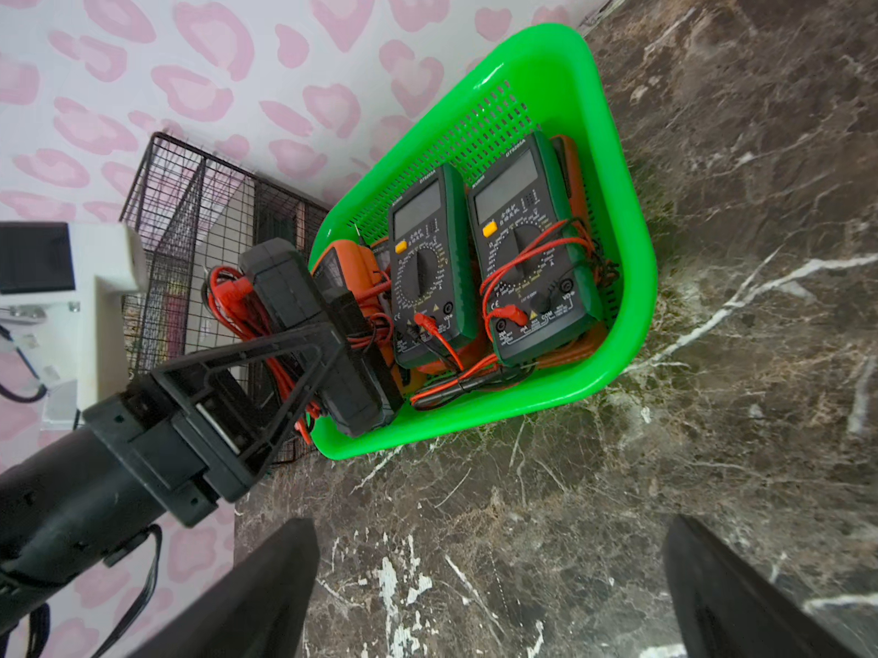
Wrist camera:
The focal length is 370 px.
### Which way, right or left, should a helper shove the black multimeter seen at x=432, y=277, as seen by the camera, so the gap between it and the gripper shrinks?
Right

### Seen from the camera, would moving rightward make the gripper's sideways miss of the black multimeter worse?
Yes

